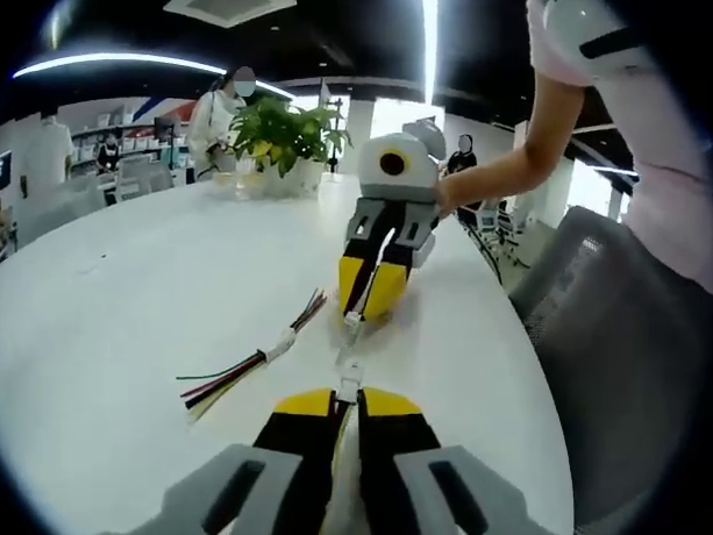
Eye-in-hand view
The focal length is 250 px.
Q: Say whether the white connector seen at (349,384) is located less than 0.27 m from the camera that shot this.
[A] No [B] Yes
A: B
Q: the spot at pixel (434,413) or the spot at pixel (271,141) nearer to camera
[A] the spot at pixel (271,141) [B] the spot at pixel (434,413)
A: B
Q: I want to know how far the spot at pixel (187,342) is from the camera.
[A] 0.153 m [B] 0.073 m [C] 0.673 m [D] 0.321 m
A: A
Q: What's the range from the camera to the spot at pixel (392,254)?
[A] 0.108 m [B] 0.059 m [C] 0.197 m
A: C
